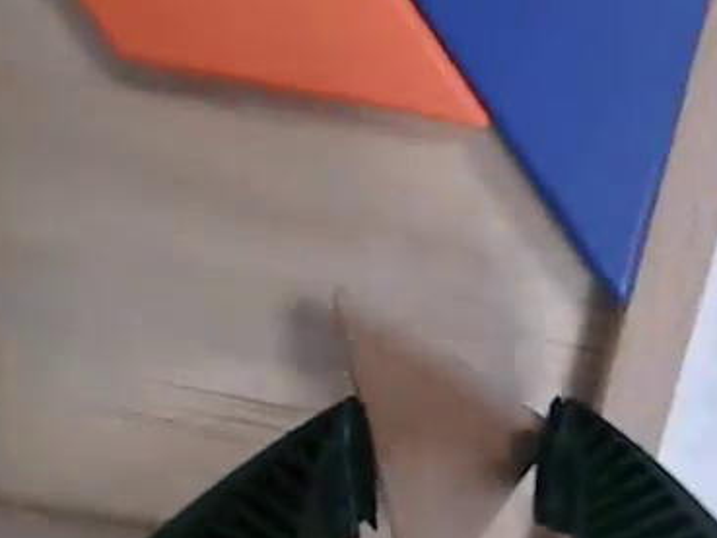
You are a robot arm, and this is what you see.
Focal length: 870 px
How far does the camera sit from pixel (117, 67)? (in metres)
0.128 m
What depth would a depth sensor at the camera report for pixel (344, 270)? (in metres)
0.130 m
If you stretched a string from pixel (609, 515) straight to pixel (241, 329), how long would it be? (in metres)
0.062 m
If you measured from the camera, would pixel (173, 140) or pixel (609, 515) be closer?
Pixel (609, 515)
